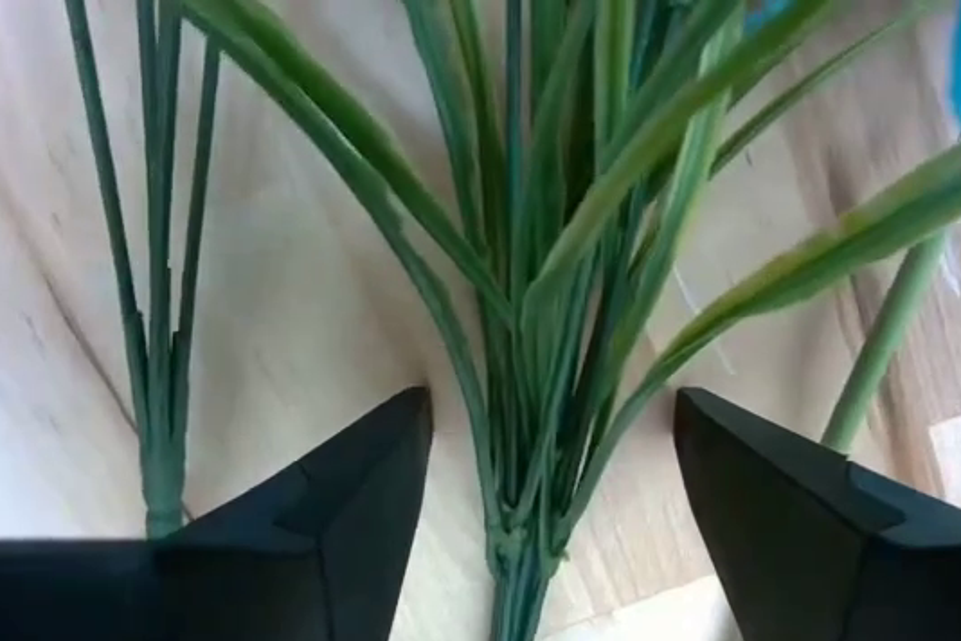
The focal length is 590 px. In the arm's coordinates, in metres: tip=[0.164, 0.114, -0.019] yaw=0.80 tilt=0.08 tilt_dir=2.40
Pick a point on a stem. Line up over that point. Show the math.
Stem: at (918, 267)
Spot straight below the gripper: (566, 417)
Error right in the picture ≈ 0.061 m
Error up in the picture ≈ 0.029 m
Picture right, in the arm's axes = (cos(yaw), sin(yaw)) = (cos(0.80), sin(0.80)) = (0.697, 0.717)
Picture up, in the arm's axes = (-sin(yaw), cos(yaw)) = (-0.717, 0.697)
Move = error right × picture right + error up × picture up = 0.061 × (0.697, 0.717) + 0.029 × (-0.717, 0.697) = (0.022, 0.064) m
Goal = tip + move = (0.164, 0.114) + (0.022, 0.064) = (0.186, 0.178) m
Length of the move = √(0.022² + 0.064²) = 0.068 m
Lined up before moving (within 0.02 m)? 0.068 ≥ 0.02, so no
